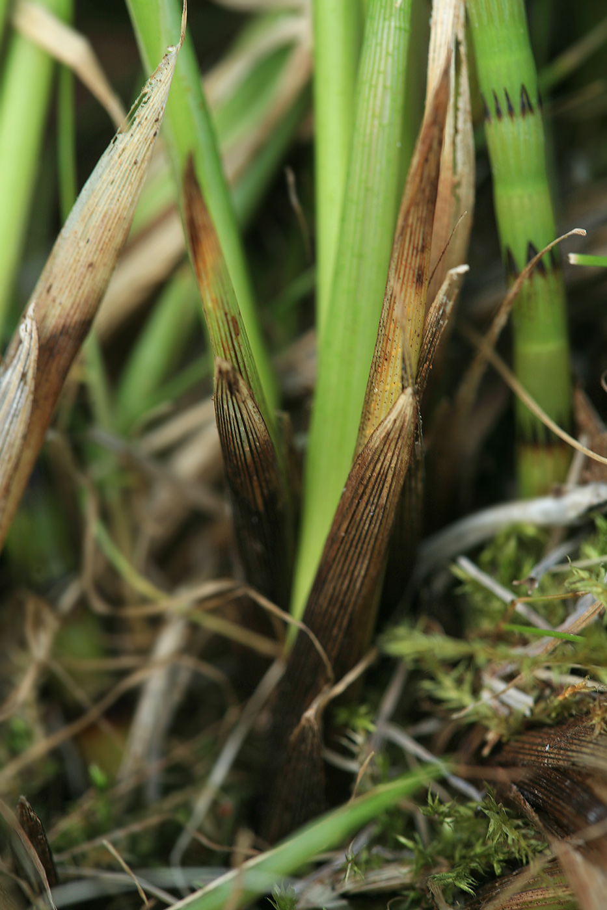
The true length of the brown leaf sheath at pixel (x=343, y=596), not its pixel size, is 4.0 cm.
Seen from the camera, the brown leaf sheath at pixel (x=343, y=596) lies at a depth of 6.7 cm.
